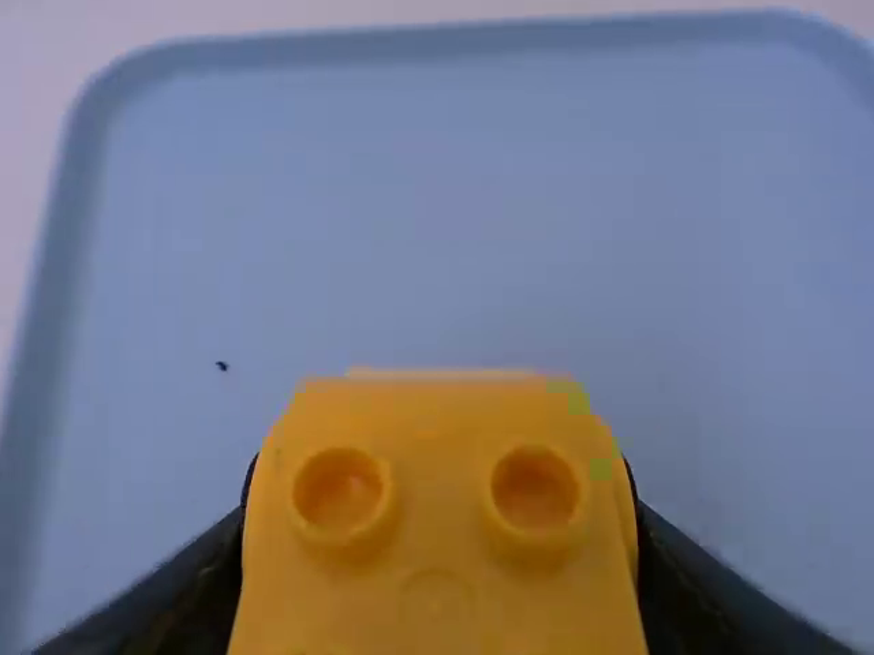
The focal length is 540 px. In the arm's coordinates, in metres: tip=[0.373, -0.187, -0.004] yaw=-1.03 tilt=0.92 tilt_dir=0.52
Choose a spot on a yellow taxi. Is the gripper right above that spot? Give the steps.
Yellow taxi: at (439, 594)
Where the gripper would land: (442, 530)
Offset right in the image ≈ 0.000 m
Offset up in the image ≈ -0.010 m
Image right, in the arm's axes = (cos(yaw), sin(yaw)) = (cos(-1.03), sin(-1.03)) = (0.515, -0.857)
Image up, in the arm's axes = (-sin(yaw), cos(yaw)) = (0.857, 0.515)
Move = offset right × image right + offset up × image up = 0.000 × (0.515, -0.857) + (-0.010) × (0.857, 0.515) = (-0.009, -0.005) m
Target = tip + move = (0.373, -0.187) + (-0.009, -0.005) = (0.364, -0.192) m
Distance to move = √((-0.009)² + (-0.005)²) = 0.010 m
Lined up (within 0.02 m)? 0.010 < 0.02, so yes
